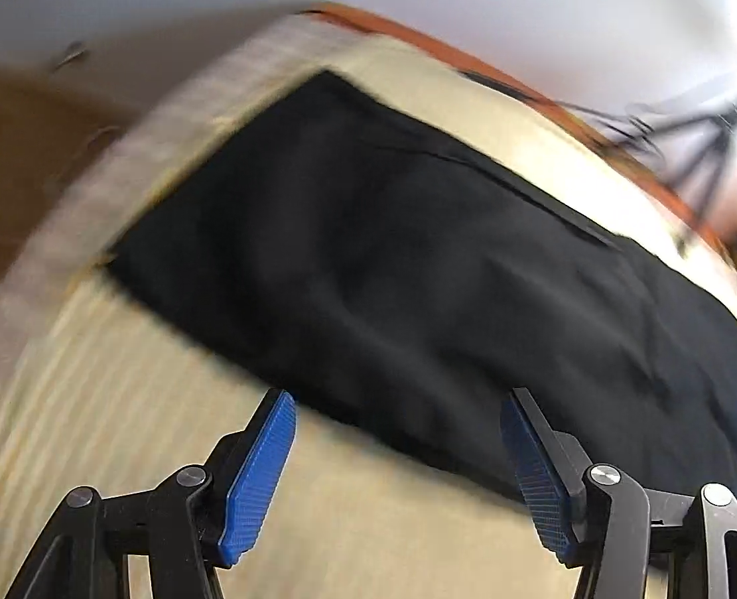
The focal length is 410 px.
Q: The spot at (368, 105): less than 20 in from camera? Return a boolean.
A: true
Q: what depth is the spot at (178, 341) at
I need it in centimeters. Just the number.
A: 14.5
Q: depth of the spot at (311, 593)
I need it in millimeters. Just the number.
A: 115
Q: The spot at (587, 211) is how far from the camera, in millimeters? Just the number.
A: 280
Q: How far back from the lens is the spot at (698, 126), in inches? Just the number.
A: 11.9
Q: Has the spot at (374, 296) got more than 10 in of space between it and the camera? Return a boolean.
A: false
